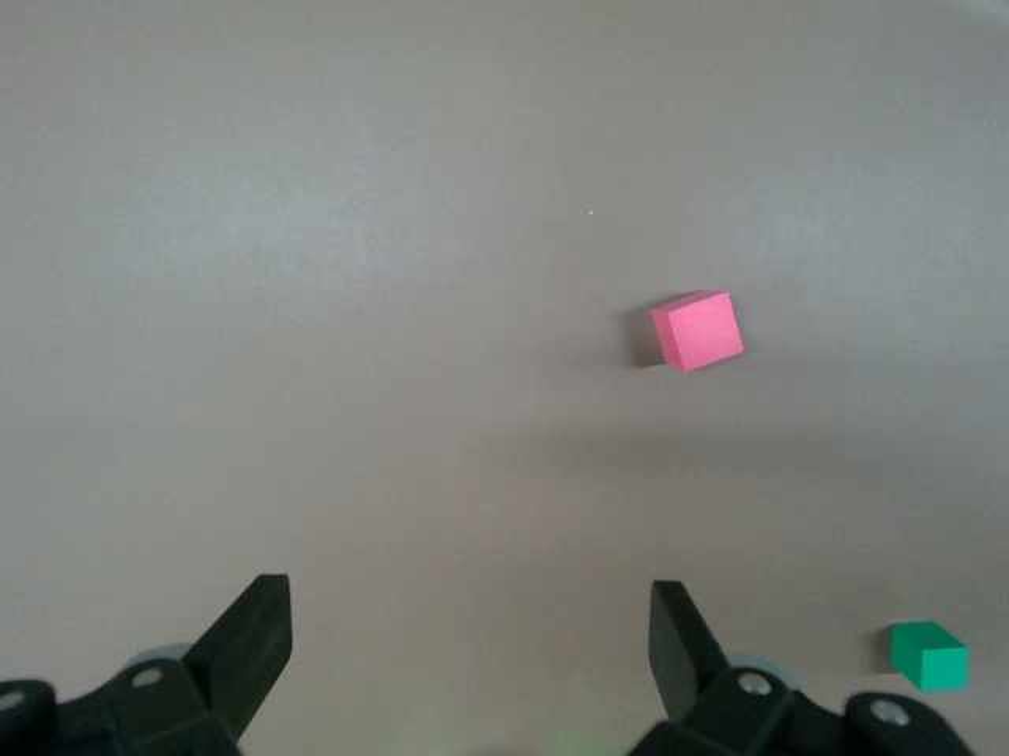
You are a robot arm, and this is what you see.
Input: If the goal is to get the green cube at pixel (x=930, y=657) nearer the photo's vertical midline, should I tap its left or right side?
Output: right
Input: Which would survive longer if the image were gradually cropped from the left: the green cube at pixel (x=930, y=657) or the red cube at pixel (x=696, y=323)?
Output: the green cube
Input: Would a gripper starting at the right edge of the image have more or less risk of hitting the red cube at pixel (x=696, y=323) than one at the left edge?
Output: more
